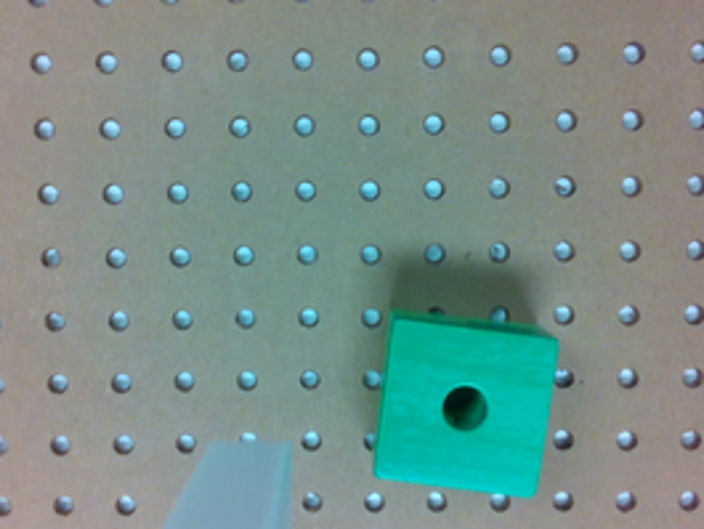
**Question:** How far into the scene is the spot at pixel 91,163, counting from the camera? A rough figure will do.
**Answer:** 317 mm.

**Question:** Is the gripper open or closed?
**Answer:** It can't be told for sure, because only one grey finger-like part is visible at the bottom edge.

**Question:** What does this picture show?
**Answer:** A green block with a round hole in its face sits on a tan board covered in rows of small holes, with a grey gripper finger reaching in from the bottom edge.

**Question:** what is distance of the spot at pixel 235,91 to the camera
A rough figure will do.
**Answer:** 315 mm.

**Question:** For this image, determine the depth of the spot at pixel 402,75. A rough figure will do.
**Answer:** 315 mm.

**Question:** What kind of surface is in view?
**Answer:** It is a flat tan or brown board with a regular grid of small round holes, like pegboard.

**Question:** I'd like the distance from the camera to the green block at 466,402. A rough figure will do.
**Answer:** 318 mm.

